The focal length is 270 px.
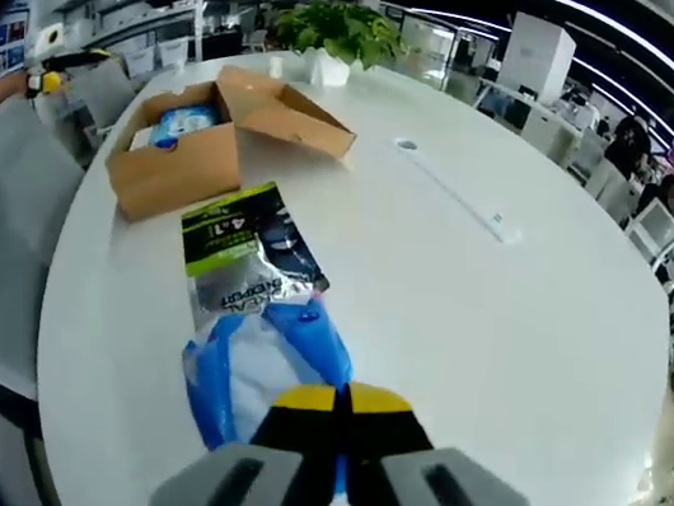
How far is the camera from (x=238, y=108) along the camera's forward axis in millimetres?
299

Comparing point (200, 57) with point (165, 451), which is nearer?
point (165, 451)

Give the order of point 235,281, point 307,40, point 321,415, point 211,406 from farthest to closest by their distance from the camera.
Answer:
1. point 307,40
2. point 235,281
3. point 211,406
4. point 321,415

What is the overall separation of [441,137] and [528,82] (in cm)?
520.8

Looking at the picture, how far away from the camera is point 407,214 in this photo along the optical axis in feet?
1.019

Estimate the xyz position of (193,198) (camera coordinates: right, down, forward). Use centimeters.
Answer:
(-17.0, -6.5, 28.3)

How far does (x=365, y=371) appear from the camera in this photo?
183mm

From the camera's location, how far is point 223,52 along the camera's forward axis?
200.9 centimetres

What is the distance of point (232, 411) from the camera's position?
104mm

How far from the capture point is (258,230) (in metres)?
0.261

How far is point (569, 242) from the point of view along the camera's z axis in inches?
13.07

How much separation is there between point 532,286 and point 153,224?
0.452 metres

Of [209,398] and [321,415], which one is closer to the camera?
[321,415]

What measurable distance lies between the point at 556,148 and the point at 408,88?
2.458 meters

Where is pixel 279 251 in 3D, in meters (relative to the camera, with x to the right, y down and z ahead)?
(-0.054, -0.002, 0.246)

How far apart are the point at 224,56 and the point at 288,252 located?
2.950 metres

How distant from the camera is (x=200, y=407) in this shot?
10.6cm

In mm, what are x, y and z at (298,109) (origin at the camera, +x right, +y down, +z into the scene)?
(-73, -265, 443)

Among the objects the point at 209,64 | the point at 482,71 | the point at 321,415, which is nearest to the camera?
the point at 321,415

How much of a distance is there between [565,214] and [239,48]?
3069mm

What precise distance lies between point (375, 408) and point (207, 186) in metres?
0.289

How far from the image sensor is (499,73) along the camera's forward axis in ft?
11.976
